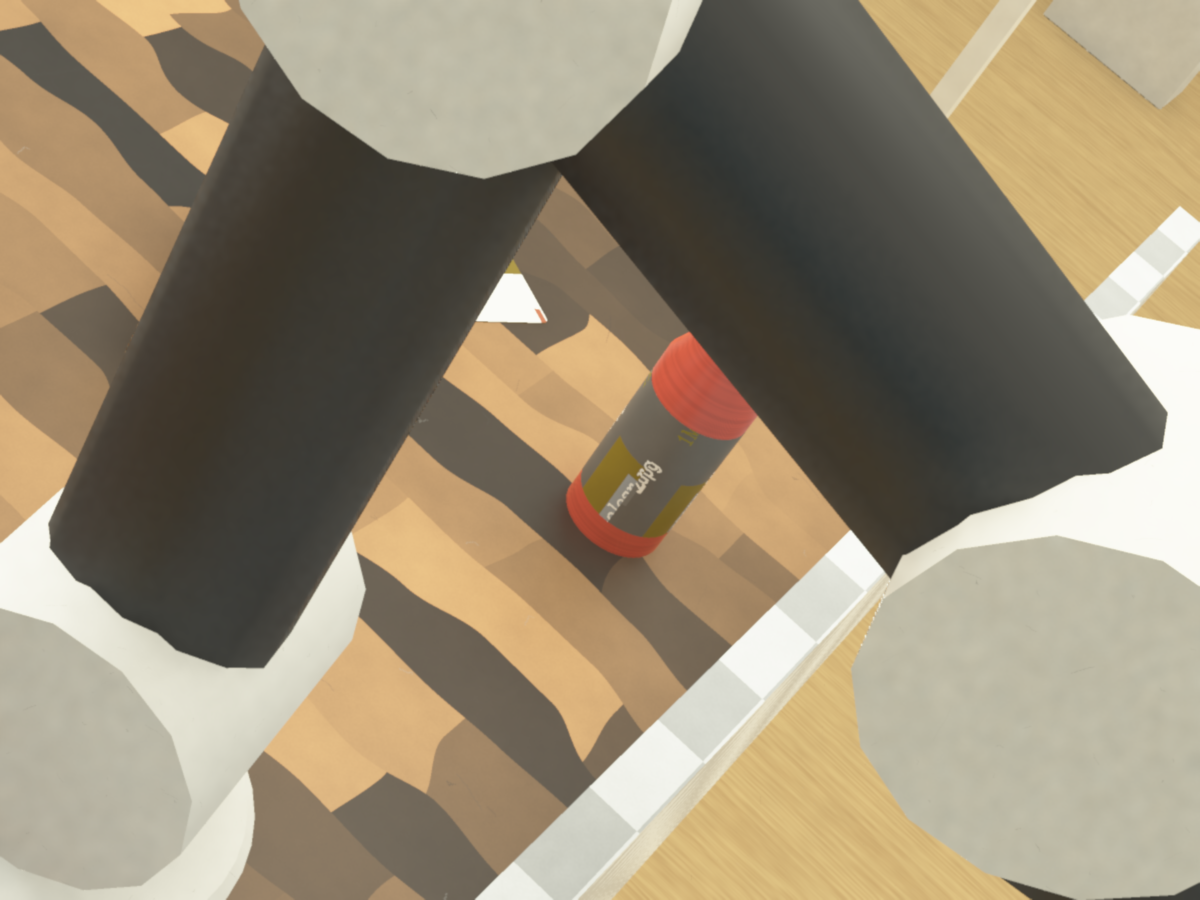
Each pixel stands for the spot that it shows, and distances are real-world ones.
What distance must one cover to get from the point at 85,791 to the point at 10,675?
4.2 centimetres

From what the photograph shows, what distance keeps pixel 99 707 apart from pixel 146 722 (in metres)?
0.015

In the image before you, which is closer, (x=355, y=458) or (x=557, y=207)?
(x=355, y=458)

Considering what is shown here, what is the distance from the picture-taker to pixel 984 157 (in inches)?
132.49

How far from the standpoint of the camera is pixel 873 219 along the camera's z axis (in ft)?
1.476

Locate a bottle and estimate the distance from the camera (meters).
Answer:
(659,452), 0.907 meters

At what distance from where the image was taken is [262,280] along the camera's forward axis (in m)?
0.500

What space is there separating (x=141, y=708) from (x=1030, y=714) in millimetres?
246

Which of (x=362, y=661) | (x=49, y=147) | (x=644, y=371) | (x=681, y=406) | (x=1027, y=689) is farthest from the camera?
(x=644, y=371)

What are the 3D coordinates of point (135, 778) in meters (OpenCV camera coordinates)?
(-0.133, 0.094, 0.582)

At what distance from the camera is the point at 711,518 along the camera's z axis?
1001 millimetres

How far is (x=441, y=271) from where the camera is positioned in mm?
496

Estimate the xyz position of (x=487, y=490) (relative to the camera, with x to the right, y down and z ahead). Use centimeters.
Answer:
(-5.2, 1.9, 93.5)

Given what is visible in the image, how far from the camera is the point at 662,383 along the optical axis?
898 millimetres

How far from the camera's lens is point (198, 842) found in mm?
687

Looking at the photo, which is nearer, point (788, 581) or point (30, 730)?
point (30, 730)

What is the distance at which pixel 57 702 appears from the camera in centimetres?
57.8

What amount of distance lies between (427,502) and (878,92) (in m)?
0.488
